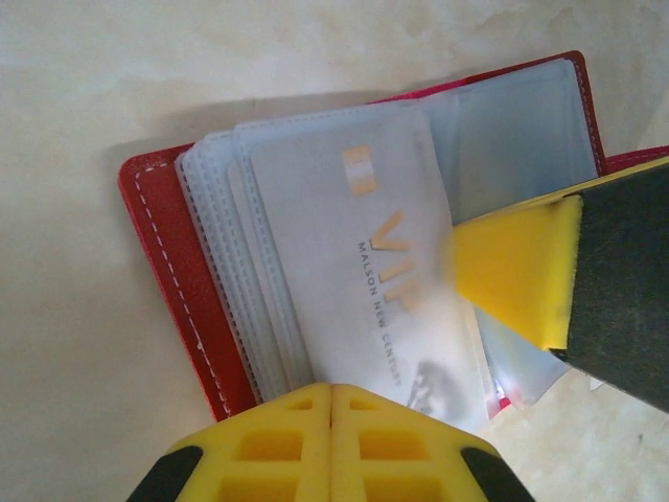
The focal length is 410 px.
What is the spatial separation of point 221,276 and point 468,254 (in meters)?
0.062

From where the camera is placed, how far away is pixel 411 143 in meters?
0.103

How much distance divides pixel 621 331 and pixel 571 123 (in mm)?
86

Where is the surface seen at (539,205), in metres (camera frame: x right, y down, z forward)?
(0.045, -0.010, 0.087)

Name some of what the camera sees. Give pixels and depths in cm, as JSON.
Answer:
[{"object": "thin silver-grey plastic credit card", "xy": [366, 282], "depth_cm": 9.8}]

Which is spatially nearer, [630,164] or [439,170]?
[439,170]

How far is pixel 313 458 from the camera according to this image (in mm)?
61

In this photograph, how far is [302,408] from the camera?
80 millimetres

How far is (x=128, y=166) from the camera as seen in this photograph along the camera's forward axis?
0.084m

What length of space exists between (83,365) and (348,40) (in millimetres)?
102

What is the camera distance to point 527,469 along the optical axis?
14.3 centimetres

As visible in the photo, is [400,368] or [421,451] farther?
[400,368]

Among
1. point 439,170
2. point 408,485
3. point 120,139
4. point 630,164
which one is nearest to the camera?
point 408,485

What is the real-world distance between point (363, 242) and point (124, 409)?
63 mm

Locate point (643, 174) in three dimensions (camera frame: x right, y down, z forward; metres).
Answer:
(0.058, -0.015, 0.075)

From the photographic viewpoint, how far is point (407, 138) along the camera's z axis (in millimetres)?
102

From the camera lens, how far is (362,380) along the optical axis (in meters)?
0.097

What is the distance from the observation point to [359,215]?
0.096 meters
